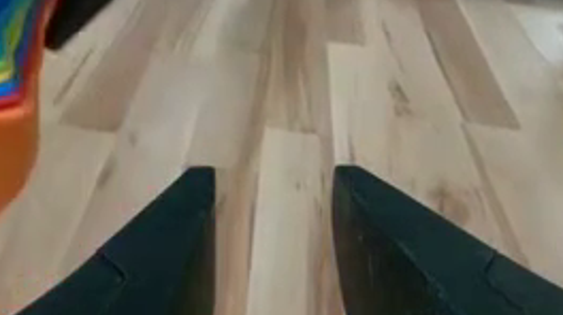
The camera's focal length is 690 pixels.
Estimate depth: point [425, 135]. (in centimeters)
46.6

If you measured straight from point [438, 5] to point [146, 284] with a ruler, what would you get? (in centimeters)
64.8

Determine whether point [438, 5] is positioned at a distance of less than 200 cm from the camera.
Yes.

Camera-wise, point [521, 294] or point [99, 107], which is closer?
point [521, 294]

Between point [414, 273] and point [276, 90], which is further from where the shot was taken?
point [276, 90]

